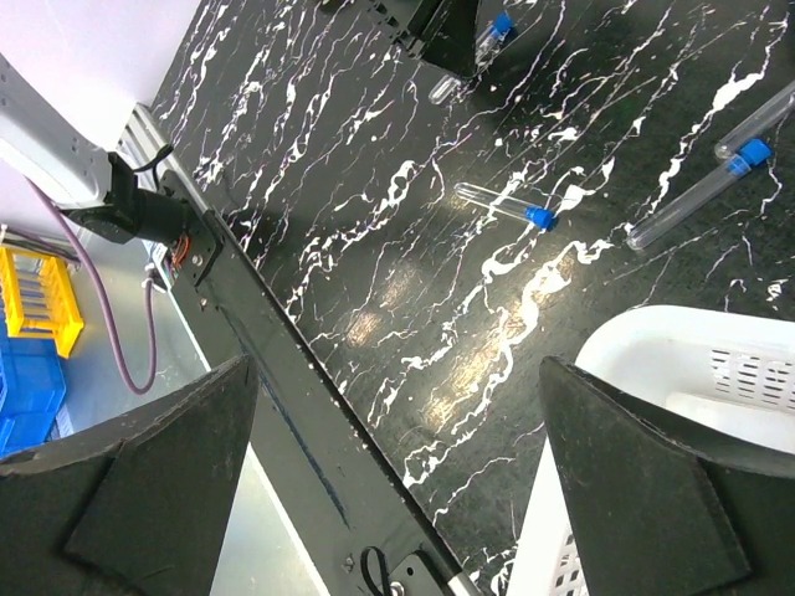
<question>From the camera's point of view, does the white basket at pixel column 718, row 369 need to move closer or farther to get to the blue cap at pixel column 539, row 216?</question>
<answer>farther</answer>
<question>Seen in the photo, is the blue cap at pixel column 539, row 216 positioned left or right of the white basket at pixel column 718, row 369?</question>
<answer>left</answer>
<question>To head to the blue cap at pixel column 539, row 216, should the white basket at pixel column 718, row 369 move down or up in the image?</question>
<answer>up</answer>
